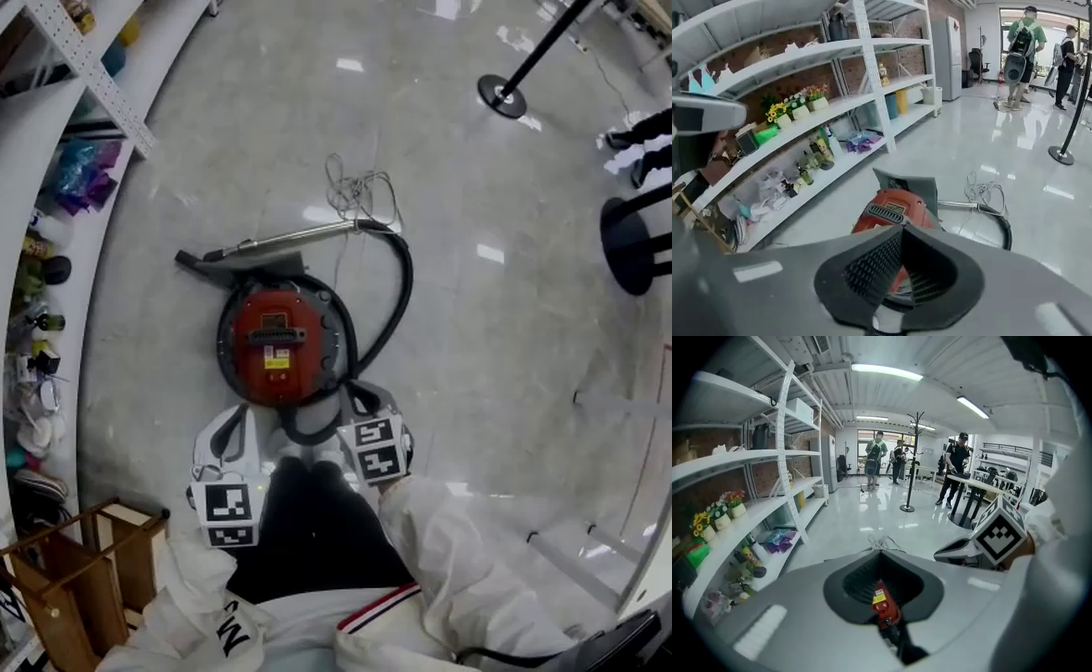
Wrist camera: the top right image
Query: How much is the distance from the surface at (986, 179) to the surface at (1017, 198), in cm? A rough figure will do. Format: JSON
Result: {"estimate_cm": 25}
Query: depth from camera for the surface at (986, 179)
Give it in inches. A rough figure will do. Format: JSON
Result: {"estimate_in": 31}
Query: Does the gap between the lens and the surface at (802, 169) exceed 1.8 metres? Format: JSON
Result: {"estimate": false}
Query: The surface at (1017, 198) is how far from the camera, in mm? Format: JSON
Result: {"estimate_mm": 602}
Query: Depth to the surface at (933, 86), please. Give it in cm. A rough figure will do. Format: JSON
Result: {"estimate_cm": 149}
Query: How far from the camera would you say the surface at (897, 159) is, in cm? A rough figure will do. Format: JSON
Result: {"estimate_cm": 123}
